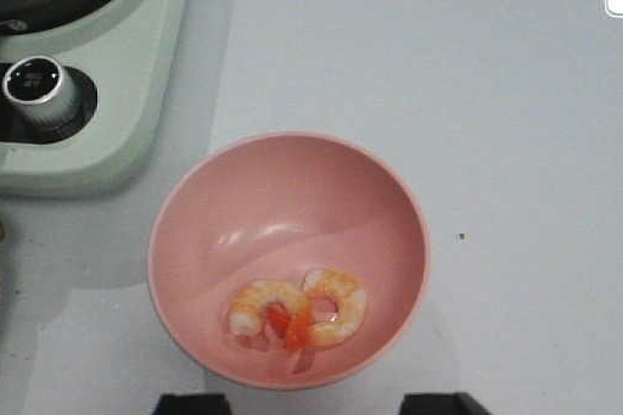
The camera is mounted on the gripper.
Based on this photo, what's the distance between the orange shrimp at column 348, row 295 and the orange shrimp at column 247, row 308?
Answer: 5.5 cm
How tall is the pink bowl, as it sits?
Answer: 5.9 cm
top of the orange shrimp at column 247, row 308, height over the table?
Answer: 2.4 cm
